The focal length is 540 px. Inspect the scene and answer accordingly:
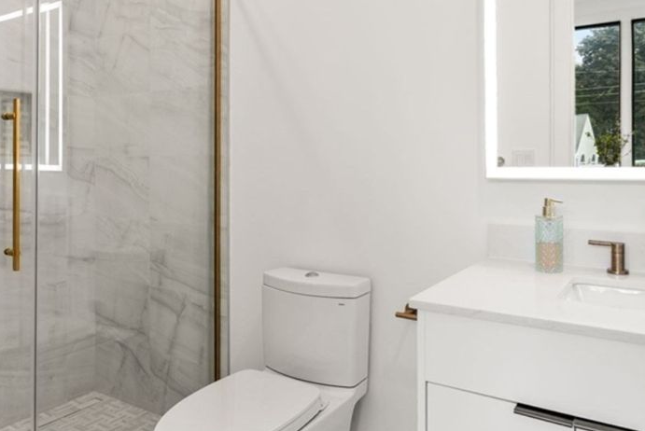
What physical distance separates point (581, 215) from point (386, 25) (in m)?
0.82

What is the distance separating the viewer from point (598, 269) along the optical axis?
1.39 m

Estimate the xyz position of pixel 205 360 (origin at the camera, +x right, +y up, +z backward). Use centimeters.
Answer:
(-46, -57, -222)

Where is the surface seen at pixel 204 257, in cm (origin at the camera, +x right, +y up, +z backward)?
(-46, -16, -219)

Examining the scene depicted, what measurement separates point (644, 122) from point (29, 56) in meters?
1.76

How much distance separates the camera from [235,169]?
2.14 m

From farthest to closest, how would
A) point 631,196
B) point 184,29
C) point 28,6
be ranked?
point 184,29, point 28,6, point 631,196

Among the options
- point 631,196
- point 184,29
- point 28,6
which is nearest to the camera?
point 631,196

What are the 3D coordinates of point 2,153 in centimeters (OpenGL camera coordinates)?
(-95, 19, -164)

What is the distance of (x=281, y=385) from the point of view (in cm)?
167

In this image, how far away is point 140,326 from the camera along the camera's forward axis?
2.08m

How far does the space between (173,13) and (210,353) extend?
1.33 metres

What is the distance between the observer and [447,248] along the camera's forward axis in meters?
1.64

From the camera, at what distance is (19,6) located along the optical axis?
1.62 meters

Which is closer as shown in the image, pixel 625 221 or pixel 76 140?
pixel 625 221

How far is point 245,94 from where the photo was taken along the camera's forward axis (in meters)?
2.07

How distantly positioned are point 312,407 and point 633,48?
4.23 ft

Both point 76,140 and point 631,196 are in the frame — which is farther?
point 76,140

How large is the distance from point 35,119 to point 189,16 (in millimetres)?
703

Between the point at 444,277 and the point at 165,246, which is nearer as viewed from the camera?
the point at 444,277

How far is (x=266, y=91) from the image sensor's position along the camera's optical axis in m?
2.00

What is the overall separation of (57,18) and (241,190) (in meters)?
0.86

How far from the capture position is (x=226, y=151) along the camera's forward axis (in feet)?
7.07
